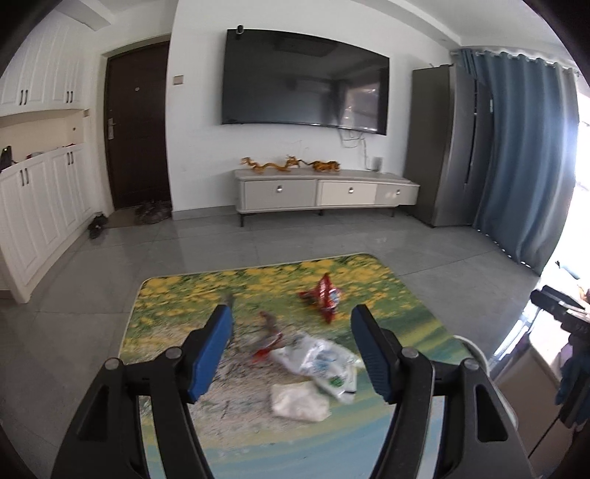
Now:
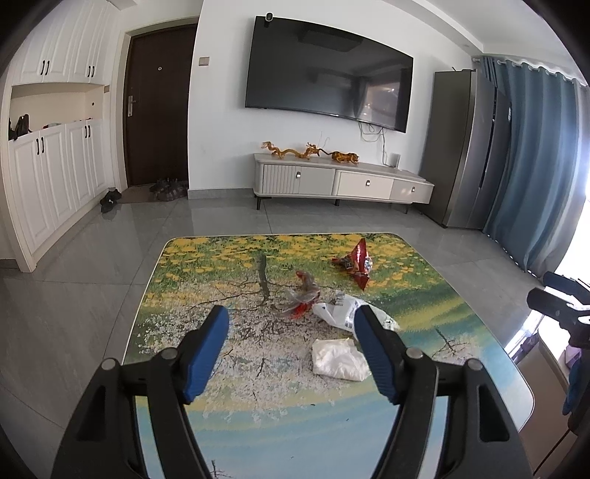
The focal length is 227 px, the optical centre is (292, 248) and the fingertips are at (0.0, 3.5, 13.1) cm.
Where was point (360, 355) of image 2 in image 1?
[319, 397]
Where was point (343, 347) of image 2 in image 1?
[301, 390]
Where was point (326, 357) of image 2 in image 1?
[284, 401]
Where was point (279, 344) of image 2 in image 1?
[242, 387]
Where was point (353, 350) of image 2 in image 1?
[312, 393]
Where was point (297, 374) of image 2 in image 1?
[258, 416]
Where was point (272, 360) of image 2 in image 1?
[236, 402]
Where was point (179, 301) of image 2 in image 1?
[153, 346]
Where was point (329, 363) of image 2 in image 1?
[288, 406]
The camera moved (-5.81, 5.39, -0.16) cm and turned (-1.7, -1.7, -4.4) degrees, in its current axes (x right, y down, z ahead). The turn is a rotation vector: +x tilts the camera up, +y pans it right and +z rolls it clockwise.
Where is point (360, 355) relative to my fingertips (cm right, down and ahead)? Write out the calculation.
Match in image 1: (319, 397)
Lens distortion: too large to triangulate
Depth ≈ 25.4 cm
Right of the camera ≈ 8.5 cm
Down from the camera ≈ 13.5 cm
Offset = (right, down, depth) − fingertips = (8.5, 13.5, 25.4) − (0.0, 3.5, 13.1) = (8.5, 10.0, 12.3) cm
Would closing now pinch that exact spot? no
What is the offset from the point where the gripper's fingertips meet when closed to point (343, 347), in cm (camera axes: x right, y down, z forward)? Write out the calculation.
Match in image 1: (301, 390)
Lens distortion: too large to triangulate
Depth ≈ 26.1 cm
Right of the camera ≈ 6.4 cm
Down from the camera ≈ 12.4 cm
Offset = (right, down, depth) − fingertips = (6.4, 12.4, 26.1) − (0.0, 3.5, 13.1) = (6.4, 8.9, 13.0) cm
Would closing now pinch that exact spot? no
